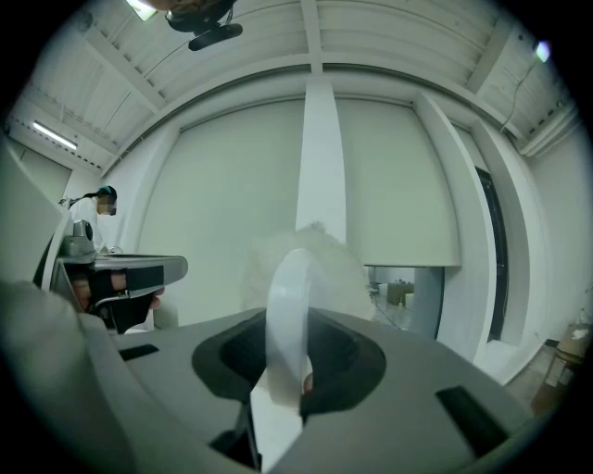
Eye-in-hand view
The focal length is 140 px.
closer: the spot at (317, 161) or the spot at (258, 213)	spot at (317, 161)
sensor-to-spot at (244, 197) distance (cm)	83
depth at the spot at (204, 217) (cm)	84
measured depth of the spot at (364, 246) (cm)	68
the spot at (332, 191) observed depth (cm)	61
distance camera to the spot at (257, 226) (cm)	79
